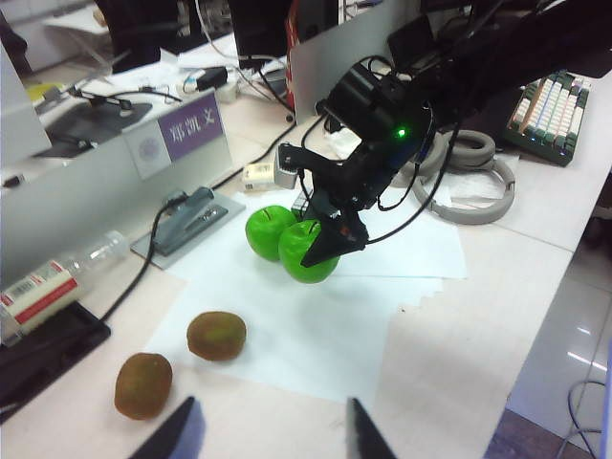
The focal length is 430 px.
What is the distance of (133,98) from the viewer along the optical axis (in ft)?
3.29

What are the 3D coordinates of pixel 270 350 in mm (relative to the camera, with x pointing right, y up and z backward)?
(-55, -151, -545)

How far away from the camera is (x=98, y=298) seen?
0.63 metres

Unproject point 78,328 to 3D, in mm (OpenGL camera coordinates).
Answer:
(-312, -130, -579)

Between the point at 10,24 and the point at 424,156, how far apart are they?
4090 millimetres

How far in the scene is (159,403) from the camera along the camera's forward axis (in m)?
0.48

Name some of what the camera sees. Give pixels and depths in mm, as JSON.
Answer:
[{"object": "stapler", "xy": [192, 215], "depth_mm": 703}, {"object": "green apple", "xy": [302, 269], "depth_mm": 549}, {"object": "plastic bottle", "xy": [57, 281], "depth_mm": 586}, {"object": "white paper", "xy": [316, 335], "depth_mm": 558}, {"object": "name plate", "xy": [177, 143], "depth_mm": 725}]

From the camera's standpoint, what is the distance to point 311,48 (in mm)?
929

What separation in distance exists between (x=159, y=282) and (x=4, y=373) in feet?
0.70

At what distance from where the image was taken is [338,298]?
59.9 cm

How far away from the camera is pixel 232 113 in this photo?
1.05 m

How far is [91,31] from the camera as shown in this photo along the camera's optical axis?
3243mm

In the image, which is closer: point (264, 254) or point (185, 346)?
point (185, 346)

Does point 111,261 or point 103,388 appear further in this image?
point 111,261

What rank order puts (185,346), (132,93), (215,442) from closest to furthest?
(215,442), (185,346), (132,93)

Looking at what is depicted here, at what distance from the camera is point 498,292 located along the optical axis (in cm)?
59.2

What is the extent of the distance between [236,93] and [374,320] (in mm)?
775

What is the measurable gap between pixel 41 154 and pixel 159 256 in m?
0.37
